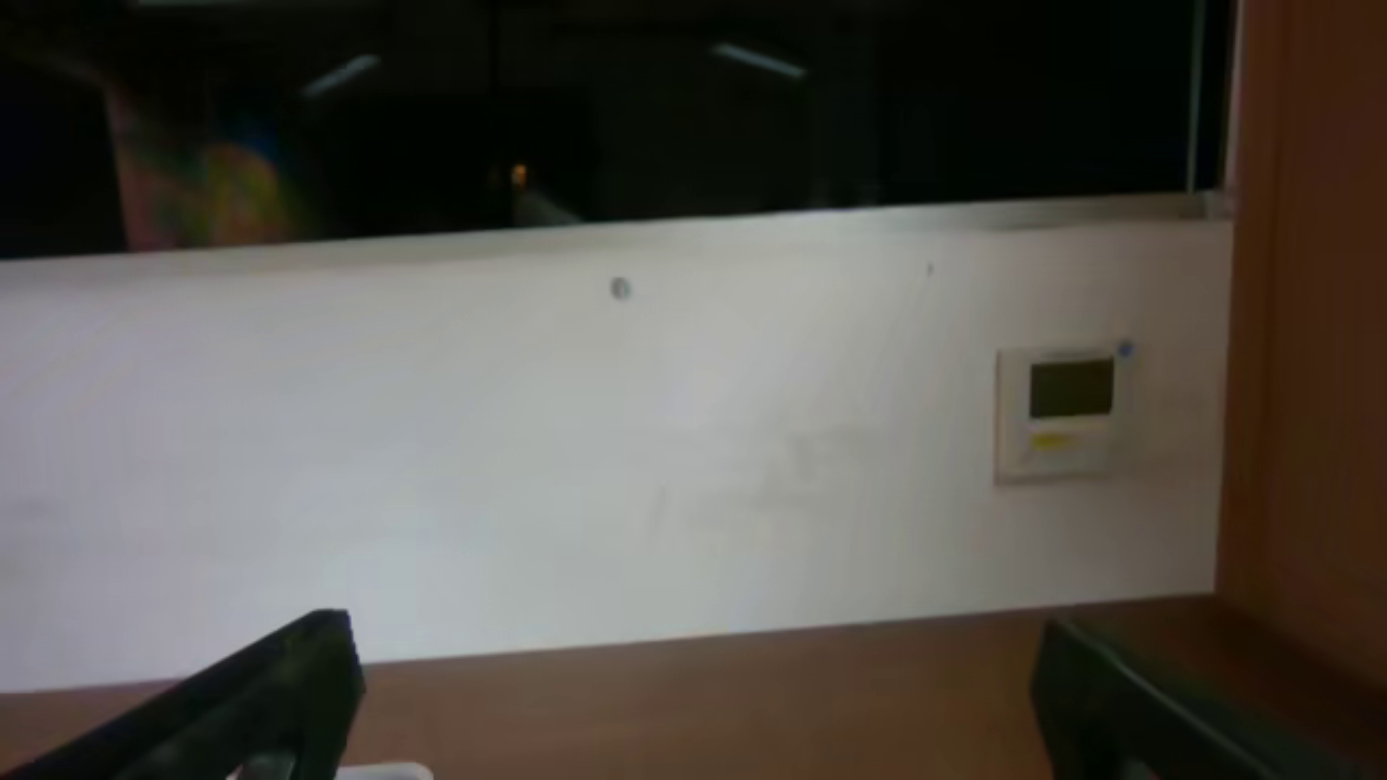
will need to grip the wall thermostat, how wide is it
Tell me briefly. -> The wall thermostat: about 128 millimetres.
